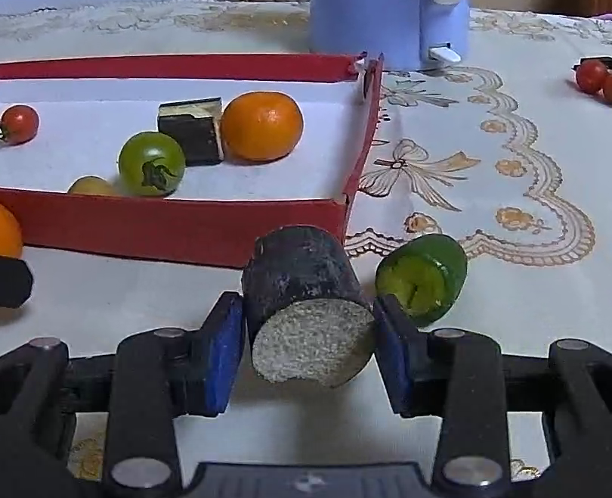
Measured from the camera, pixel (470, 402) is 76 mm away.
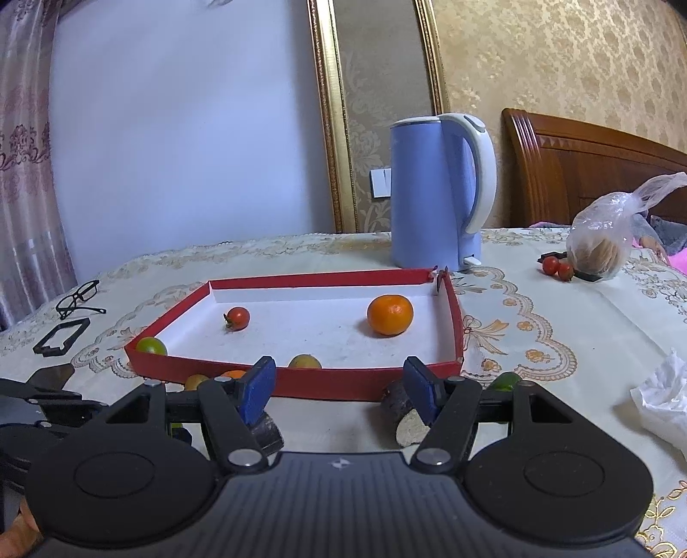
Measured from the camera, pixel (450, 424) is 68 mm away.
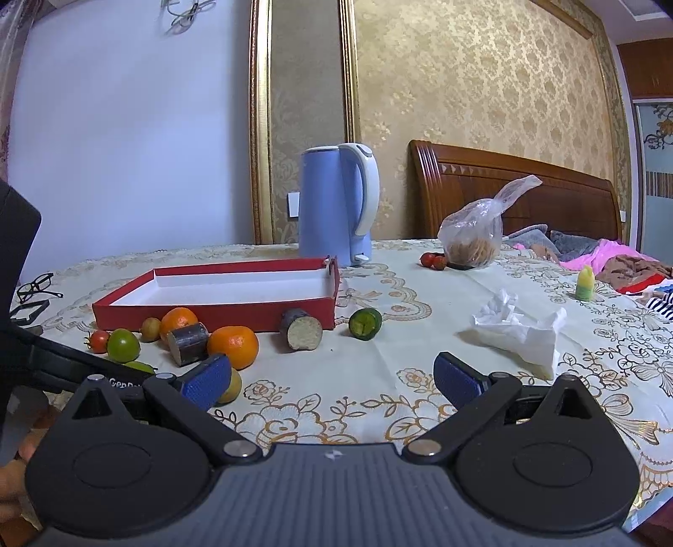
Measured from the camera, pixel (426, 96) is 1164 mm away.
